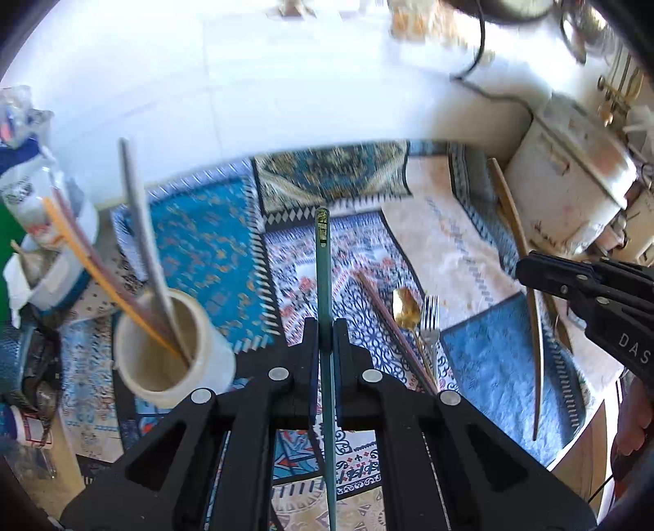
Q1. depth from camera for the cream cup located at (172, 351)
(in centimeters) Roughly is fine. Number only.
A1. 17

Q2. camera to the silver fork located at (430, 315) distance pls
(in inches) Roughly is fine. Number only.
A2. 11

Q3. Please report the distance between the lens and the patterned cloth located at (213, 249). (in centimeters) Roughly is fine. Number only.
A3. 30

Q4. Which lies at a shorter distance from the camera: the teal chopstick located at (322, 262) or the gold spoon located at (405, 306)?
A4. teal chopstick

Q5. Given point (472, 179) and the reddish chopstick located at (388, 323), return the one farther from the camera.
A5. point (472, 179)

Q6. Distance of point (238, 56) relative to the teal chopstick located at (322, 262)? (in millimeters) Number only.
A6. 258

